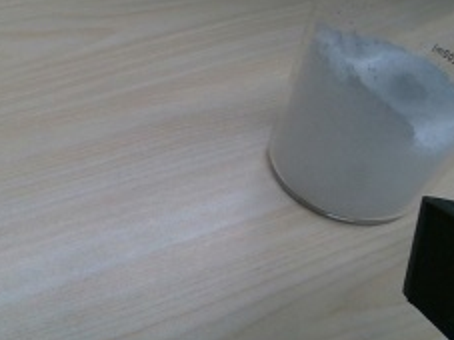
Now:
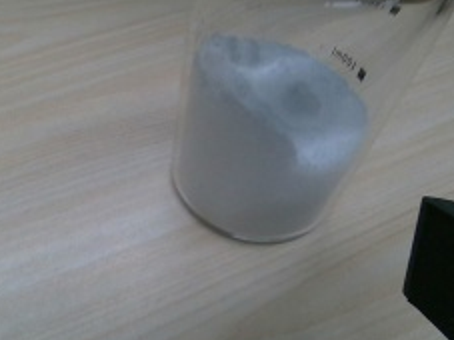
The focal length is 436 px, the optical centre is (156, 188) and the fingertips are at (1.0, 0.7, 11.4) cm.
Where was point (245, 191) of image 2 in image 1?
[344, 172]
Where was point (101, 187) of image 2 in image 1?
[199, 169]
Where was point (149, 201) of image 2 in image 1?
[247, 182]
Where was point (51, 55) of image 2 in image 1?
[141, 48]
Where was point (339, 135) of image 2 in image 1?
[446, 121]
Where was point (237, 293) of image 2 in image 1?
[327, 272]
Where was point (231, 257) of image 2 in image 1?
[327, 237]
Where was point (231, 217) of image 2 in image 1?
[332, 198]
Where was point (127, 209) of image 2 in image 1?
[225, 189]
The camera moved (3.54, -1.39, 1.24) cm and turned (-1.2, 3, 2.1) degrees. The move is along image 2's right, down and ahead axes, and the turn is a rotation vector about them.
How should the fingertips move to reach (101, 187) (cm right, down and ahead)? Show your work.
Match in image 1: (199, 169)
Lens distortion: small
With the camera's turn undone = (199, 169) rotated by (1.2, -3, -2.1) degrees = (175, 159)
Disparity in x = 175 − 101 = 74 px
Pixels from centre = 175 − 156 = 19 px
Depth = (focal length × move right − pixels from centre × move ahead) / disparity = (436 × 3.54 − 19 × 1.24) / 74 = (1543.44 − 23.56) / 74 = 1519.88 / 74 = 20.5 cm
Right of the camera = (x − centre x) × depth / focal length = (101 − 156) × 20.5 / 436 = -2.6 cm
Down from the camera = (y − centre y) × depth / focal length = (187 − 188) × 20.5 / 436 = 0.0 cm
Offset = (right, down, depth) − fingertips = (-2.6, 0.0, 20.5) − (1.0, 0.7, 11.4) = (-3.6, -0.7, 9.1) cm
If I closed now, would that point be between the fingertips? no
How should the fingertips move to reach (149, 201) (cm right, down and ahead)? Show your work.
Match in image 1: (247, 182)
Lens distortion: small
With the camera's turn undone = (247, 182) rotated by (1.2, -3, -2.1) degrees = (223, 170)
Disparity in x = 223 − 149 = 74 px
Pixels from centre = 223 − 156 = 67 px
Depth = (focal length × move right − pixels from centre × move ahead) / disparity = (436 × 3.54 − 67 × 1.24) / 74 = (1543.44 − 83.08) / 74 = 1460.36 / 74 = 19.7 cm
Right of the camera = (x − centre x) × depth / focal length = (149 − 156) × 19.7 / 436 = -0.3 cm
Down from the camera = (y − centre y) × depth / focal length = (201 − 188) × 19.7 / 436 = 0.6 cm
Offset = (right, down, depth) − fingertips = (-0.3, 0.6, 19.7) − (1.0, 0.7, 11.4) = (-1.3, -0.1, 8.3) cm
If I closed now, would that point be between the fingertips? no
